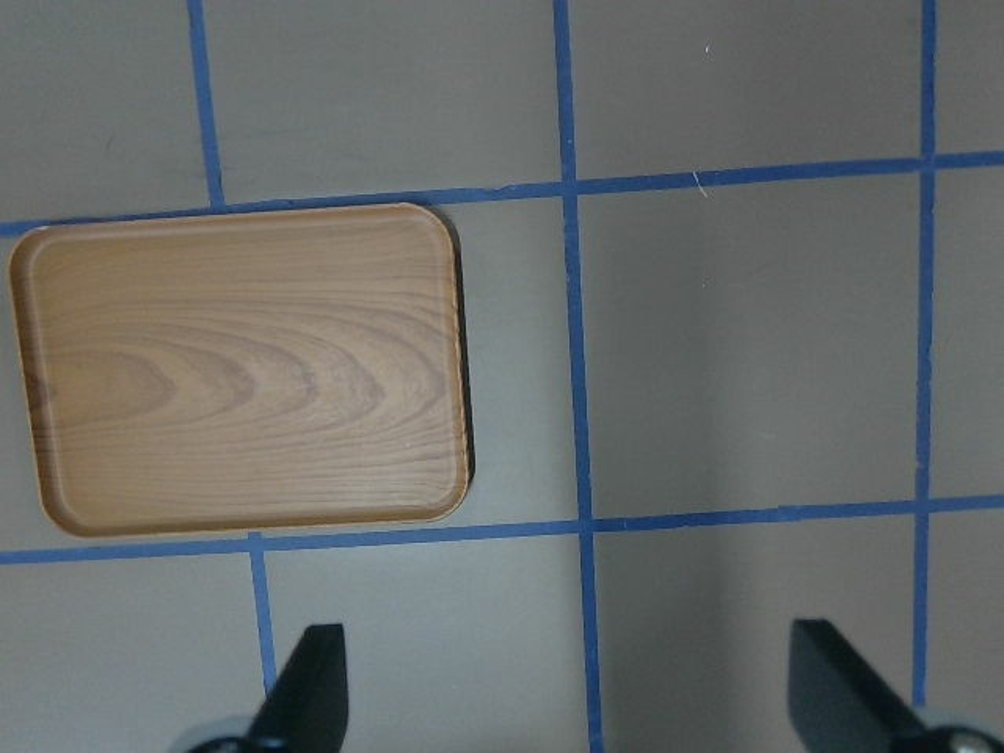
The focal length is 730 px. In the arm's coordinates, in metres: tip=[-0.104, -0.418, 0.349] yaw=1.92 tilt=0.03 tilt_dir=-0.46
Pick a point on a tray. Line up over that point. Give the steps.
Tray: at (239, 369)
Going straight down, the gripper lands at: (535, 397)
Error right in the picture: about -0.207 m
Error up in the picture: about 0.021 m
Picture right, in the arm's axes = (cos(yaw), sin(yaw)) = (cos(1.92), sin(1.92)) = (-0.342, 0.940)
Picture up, in the arm's axes = (-sin(yaw), cos(yaw)) = (-0.940, -0.342)
Move = error right * picture right + error up * picture up = -0.207 * (-0.342, 0.940) + 0.021 * (-0.940, -0.342) = (0.051, -0.202) m
Target = tip + move = (-0.104, -0.418) + (0.051, -0.202) = (-0.053, -0.620) m
Length of the move = sqrt(0.051^2 + (-0.202)^2) = 0.208 m
Lined up already (within 0.02 m)? 0.208 >= 0.02, so no
